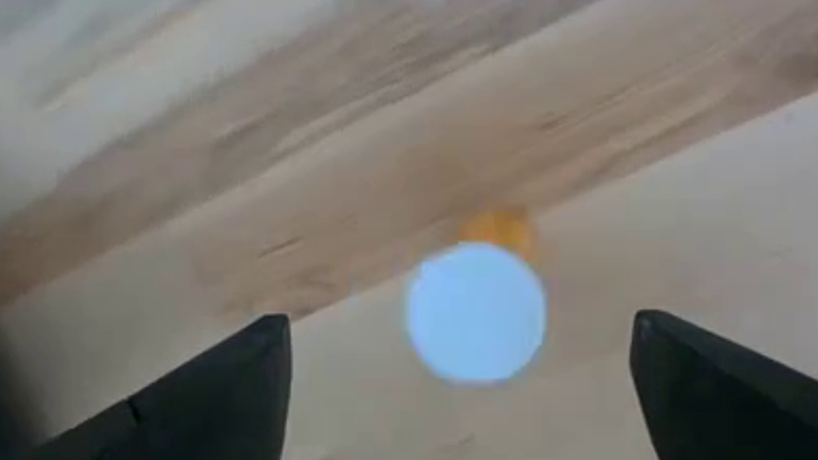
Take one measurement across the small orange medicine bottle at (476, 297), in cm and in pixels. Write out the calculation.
Actual size ≈ 2.7 cm
Edge pixels: (404, 297), (547, 297)
Size in the image = 547 - 404 = 143 px
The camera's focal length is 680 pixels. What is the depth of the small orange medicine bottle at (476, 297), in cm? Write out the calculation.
Depth = focal length × actual size / size in the image = 680 × 2.7 / 143 = 12.8 cm
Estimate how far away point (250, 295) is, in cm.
20.1
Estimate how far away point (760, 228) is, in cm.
17.0
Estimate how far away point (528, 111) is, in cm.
17.6
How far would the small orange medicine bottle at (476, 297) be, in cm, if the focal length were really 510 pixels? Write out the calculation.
Depth = focal length × actual size / size in the image = 510 × 2.7 / 143 = 9.6 cm
